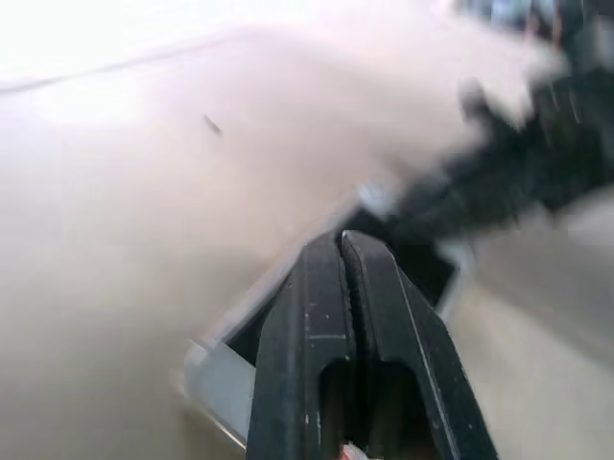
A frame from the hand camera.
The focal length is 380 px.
Prompt: From this vantage point, how far off is pixel 260,355?
Response: The camera is 2.5 inches from pixel 260,355.

Prompt: Depth reading at pixel 232,127?
Response: Around 7.1 inches.

Prompt: Looking at this photo, what's the depth of pixel 593,185?
Response: Its depth is about 5.4 inches.

Prompt: So how far is pixel 341,333 from pixel 538,165?
Response: Best guess: 4.6 inches.

Prompt: How far away does pixel 387,311 sit from the point where this was shot?
Response: Its depth is about 2.5 inches.

